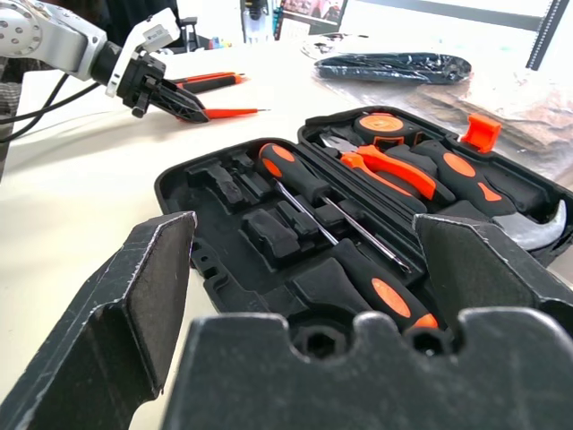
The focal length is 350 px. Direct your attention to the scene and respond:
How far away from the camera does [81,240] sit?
28.2cm

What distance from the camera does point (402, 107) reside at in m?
0.473

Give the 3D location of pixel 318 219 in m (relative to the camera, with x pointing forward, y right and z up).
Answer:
(0.268, 0.027, -0.004)

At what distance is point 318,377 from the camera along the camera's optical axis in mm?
43

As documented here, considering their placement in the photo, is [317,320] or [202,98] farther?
[202,98]

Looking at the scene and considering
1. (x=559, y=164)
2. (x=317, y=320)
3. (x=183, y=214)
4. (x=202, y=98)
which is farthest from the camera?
(x=202, y=98)

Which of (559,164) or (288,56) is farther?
(288,56)

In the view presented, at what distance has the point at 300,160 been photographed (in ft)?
1.069

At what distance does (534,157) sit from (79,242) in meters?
0.441

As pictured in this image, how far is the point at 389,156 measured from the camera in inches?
13.18

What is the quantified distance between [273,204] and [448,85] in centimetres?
35.9

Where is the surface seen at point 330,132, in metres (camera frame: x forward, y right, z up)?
(0.379, 0.052, 0.087)

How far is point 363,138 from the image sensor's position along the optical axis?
1.202ft

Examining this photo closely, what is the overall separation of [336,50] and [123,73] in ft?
1.128

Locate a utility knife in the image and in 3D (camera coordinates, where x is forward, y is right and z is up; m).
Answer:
(210, 81), at (0.542, -0.109, 0.203)

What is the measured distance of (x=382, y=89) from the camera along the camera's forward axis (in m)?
0.532

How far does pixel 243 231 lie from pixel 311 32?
0.948 meters

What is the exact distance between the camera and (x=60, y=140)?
41.4 cm
